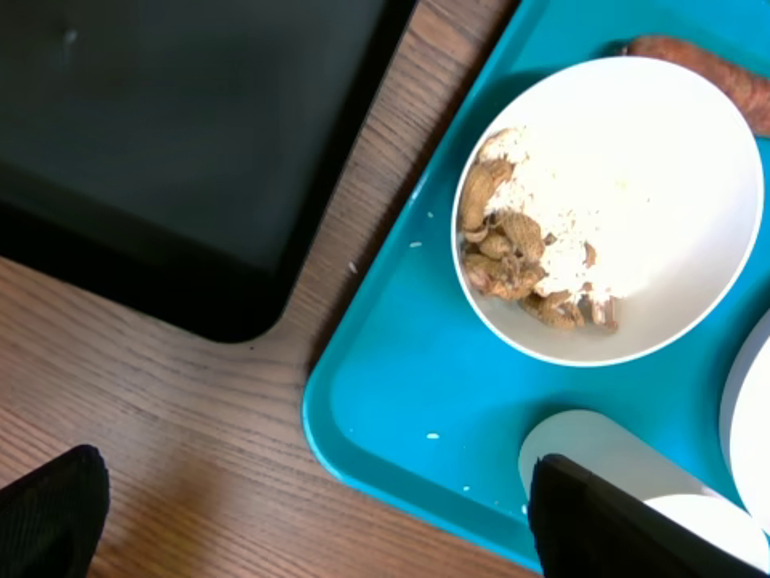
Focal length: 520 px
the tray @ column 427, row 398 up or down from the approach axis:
down
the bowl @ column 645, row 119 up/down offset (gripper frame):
4.2 cm up
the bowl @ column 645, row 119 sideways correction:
13.1 cm right
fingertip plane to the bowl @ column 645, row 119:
14.6 cm
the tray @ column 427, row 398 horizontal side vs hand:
right
